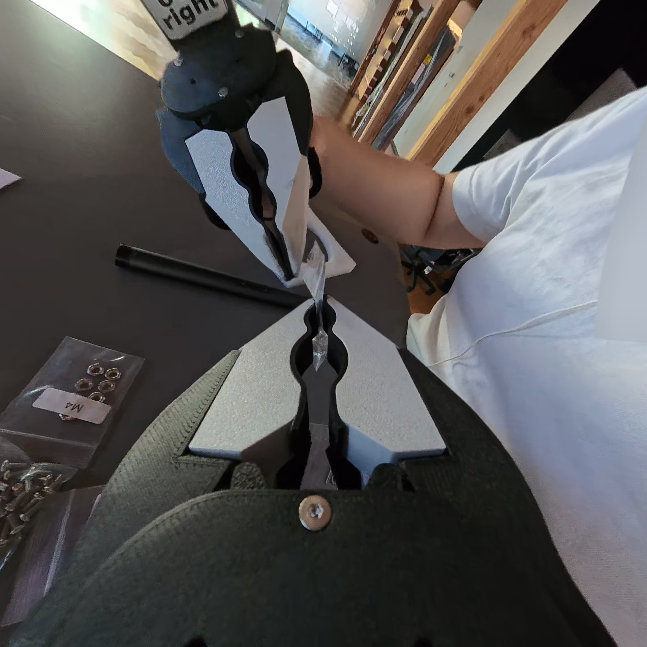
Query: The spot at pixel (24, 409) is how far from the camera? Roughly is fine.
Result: 0.13 m.
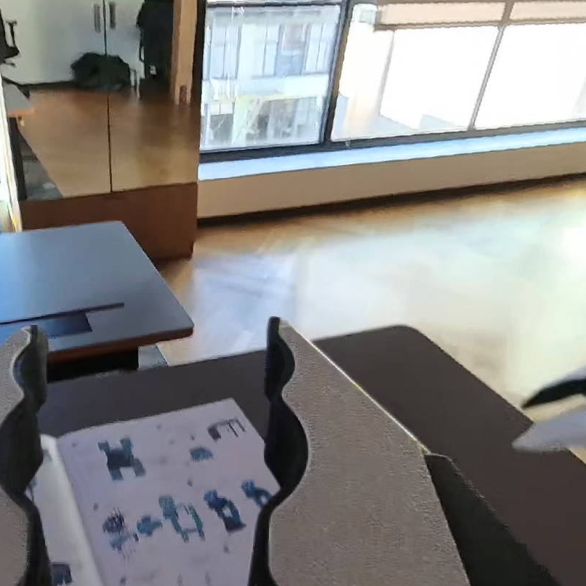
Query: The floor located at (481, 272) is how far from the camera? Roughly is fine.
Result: 3.66 m.
